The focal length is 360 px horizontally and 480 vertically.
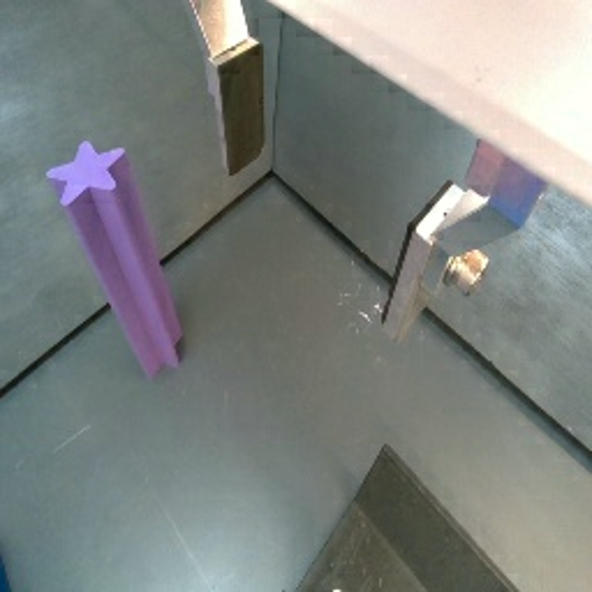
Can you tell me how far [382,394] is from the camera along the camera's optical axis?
1.000ft

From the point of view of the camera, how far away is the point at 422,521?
234 millimetres

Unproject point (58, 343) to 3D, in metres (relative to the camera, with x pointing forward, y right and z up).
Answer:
(0.322, -0.206, -0.030)

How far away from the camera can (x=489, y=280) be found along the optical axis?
30.8cm

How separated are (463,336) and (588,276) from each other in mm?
94

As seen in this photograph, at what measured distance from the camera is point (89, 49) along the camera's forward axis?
1.068 ft

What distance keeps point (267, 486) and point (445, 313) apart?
7.57 inches

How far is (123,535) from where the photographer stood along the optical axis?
256 millimetres

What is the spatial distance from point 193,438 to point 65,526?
0.321ft

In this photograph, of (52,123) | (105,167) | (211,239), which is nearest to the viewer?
(105,167)

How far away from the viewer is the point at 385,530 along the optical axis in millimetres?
248

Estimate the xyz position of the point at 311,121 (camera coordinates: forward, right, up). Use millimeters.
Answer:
(402, 24, 148)

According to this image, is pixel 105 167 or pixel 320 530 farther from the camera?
pixel 320 530

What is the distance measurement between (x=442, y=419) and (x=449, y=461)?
0.03 m

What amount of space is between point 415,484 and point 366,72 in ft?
0.97

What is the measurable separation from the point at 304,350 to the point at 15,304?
0.25 meters

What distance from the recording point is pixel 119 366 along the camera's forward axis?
31.8 cm

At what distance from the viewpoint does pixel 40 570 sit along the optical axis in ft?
0.81

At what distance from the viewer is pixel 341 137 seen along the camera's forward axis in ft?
1.26

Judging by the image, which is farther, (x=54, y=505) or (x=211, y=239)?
(x=211, y=239)

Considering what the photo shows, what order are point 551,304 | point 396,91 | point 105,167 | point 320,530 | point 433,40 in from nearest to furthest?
point 433,40 < point 105,167 < point 320,530 < point 551,304 < point 396,91

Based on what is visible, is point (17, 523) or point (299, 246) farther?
point (299, 246)

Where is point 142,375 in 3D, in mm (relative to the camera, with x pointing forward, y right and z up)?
(314, -128, -50)
